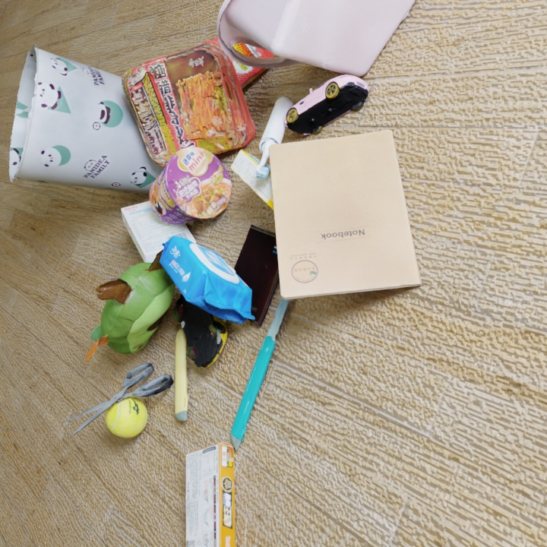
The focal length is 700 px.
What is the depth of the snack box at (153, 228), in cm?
113.9
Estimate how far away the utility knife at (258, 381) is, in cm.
88.4
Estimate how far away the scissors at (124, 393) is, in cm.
105.0
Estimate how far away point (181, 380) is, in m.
1.019
